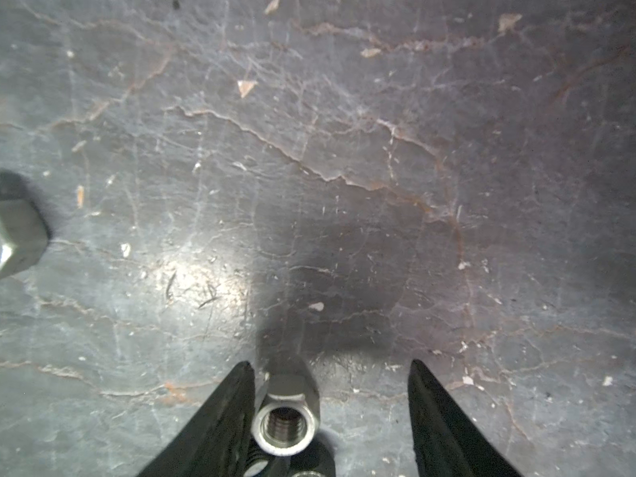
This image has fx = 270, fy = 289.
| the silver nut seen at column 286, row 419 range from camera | 0.103 m |
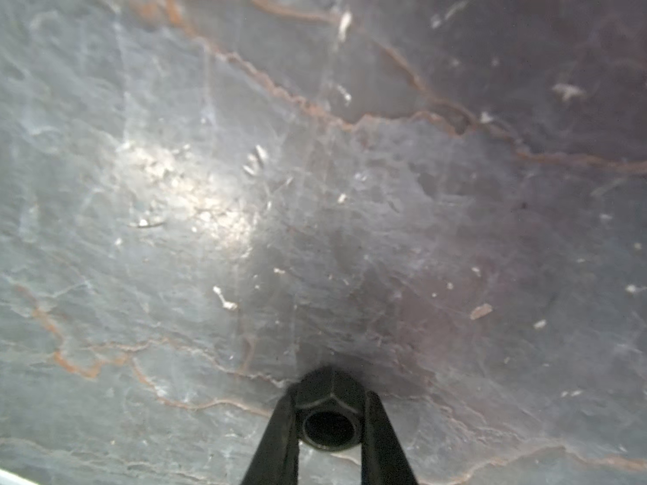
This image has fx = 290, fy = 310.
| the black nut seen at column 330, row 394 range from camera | 0.086 m |
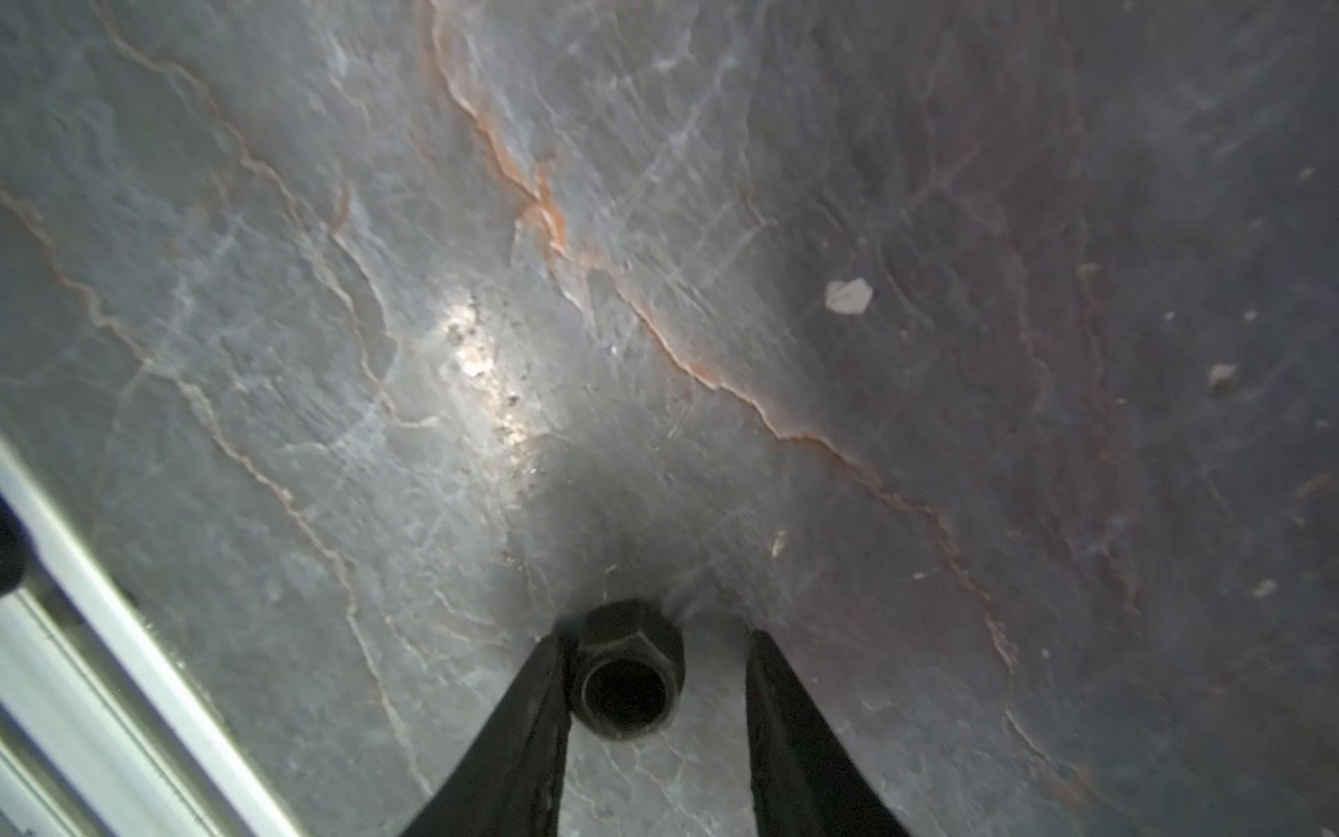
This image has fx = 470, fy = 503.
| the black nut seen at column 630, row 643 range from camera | 0.085 m |
